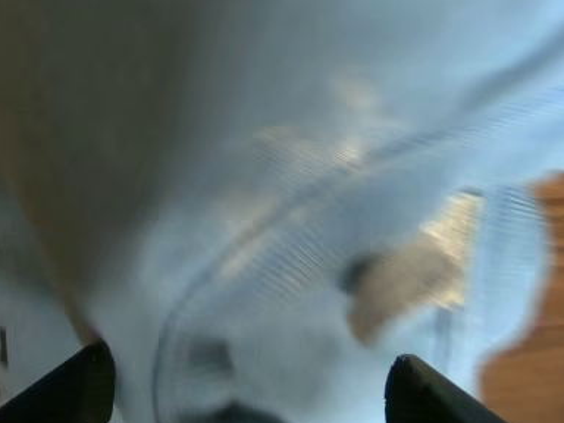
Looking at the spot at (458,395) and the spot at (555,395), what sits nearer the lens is the spot at (458,395).
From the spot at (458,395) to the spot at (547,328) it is 6.6 in.
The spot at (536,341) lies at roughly 8.6 in from the camera.
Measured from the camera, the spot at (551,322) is 8.5 in away.
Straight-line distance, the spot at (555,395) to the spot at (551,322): 1.9 in.
